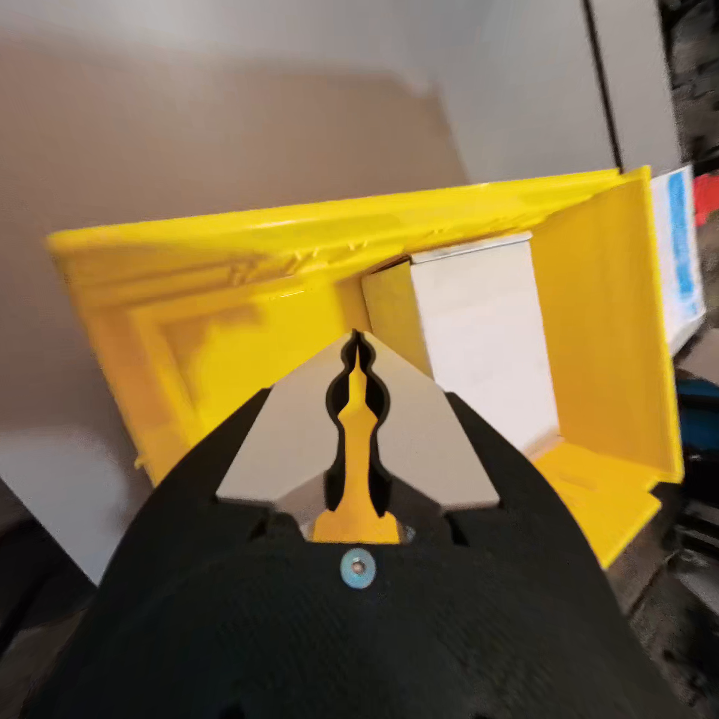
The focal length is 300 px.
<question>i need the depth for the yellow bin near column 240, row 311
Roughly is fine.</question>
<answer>18 cm</answer>
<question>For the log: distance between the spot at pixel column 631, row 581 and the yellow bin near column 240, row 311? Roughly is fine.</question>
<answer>290 cm</answer>
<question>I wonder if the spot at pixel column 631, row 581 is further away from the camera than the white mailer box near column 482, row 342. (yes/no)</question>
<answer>yes</answer>
